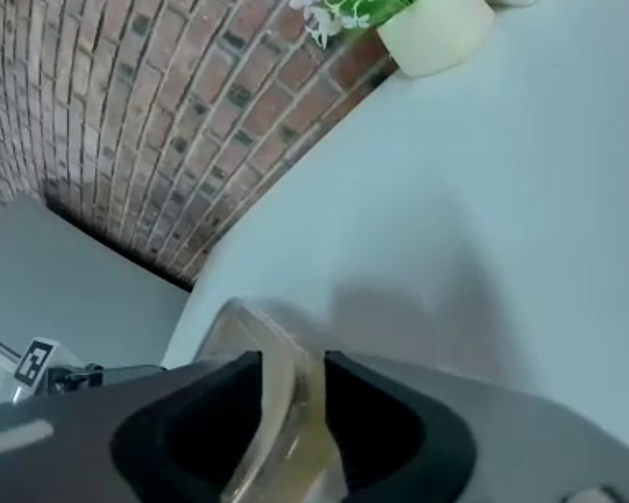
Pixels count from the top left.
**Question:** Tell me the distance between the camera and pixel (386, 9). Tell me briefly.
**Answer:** Roughly 17.2 cm.

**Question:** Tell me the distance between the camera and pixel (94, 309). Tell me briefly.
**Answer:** Roughly 61.4 cm.

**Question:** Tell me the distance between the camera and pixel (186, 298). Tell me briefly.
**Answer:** Roughly 86.8 cm.

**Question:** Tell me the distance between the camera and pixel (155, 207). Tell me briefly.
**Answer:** Roughly 61.7 cm.

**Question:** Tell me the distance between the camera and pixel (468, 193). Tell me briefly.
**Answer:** Roughly 14.0 cm.

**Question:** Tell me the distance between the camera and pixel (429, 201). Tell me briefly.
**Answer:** Roughly 16.3 cm.

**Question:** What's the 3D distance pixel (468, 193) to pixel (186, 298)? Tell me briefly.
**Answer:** Roughly 95.7 cm in a straight line.

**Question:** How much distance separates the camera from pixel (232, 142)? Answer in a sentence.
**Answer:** That's 44.5 cm.

